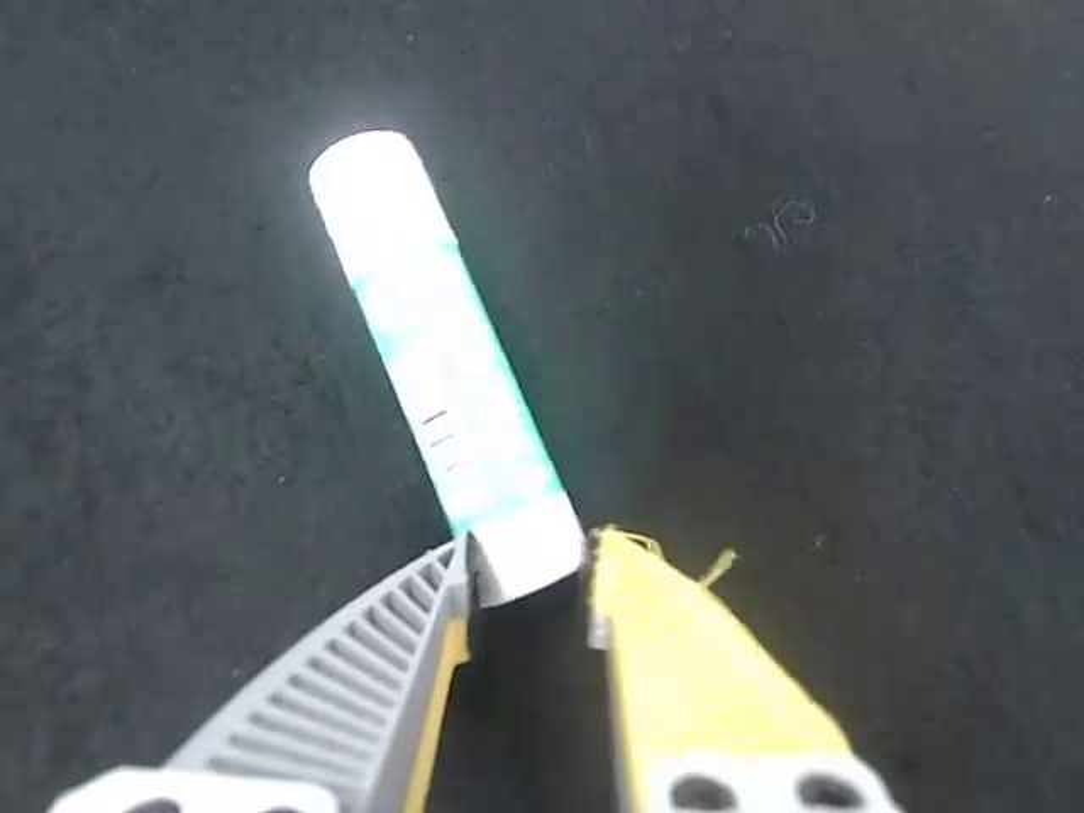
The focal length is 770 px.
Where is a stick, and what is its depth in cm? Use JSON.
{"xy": [439, 356], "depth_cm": 14.0}
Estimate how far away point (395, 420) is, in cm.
16.3
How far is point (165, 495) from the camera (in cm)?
15.3
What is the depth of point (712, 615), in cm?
11.0
